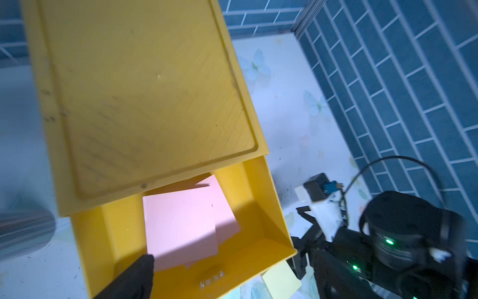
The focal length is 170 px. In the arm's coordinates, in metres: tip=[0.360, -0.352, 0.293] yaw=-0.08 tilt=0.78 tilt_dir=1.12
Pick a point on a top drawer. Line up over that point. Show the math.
Top drawer: at (269, 202)
Where the gripper would land: (202, 230)
Error right in the image ≈ 0.076 m
Error up in the image ≈ 0.029 m
Image right, in the arm's axes = (cos(yaw), sin(yaw)) = (cos(-0.08), sin(-0.08)) = (0.997, -0.080)
Image up, in the arm's axes = (-sin(yaw), cos(yaw)) = (0.080, 0.997)
Move = error right × image right + error up × image up = 0.076 × (0.997, -0.080) + 0.029 × (0.080, 0.997) = (0.078, 0.023) m
New position = tip + move = (0.360, -0.352) + (0.078, 0.023) = (0.438, -0.329) m
Length of the move = √(0.078² + 0.023²) = 0.081 m
Lined up to begin with (within 0.02 m)? 0.081 ≥ 0.02, so no
